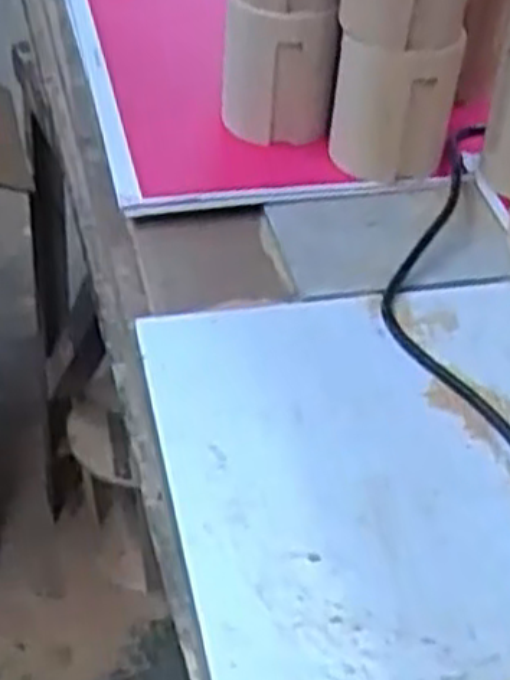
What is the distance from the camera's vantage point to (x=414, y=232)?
663 mm

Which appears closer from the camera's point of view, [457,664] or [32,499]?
[457,664]

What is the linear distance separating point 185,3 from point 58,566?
2.230ft

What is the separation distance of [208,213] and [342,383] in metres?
0.175

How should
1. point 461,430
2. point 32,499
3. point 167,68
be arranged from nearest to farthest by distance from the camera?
point 461,430
point 167,68
point 32,499

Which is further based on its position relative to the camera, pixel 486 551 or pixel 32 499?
pixel 32 499

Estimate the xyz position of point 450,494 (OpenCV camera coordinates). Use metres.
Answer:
(0.096, 0.075, 0.516)

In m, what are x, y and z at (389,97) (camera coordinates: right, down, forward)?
(0.088, -0.158, 0.670)

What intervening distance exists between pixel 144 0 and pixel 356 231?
0.522 metres

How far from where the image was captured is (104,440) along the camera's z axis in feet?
3.865

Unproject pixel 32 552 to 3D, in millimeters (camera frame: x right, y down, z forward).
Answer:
(-270, 257, 1303)

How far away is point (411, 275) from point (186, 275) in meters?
0.140

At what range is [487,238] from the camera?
0.680 metres

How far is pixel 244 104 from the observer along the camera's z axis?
2.491 ft

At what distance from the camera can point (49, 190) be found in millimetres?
990

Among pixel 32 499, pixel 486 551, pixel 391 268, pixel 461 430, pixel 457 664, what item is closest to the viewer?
pixel 457 664

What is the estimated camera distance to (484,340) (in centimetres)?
60.3

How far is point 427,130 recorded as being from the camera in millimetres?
696

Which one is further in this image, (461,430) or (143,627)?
(143,627)

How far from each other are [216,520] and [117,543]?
82.5 cm

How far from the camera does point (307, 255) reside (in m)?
0.650

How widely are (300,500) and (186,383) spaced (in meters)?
0.099

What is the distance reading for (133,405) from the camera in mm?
598
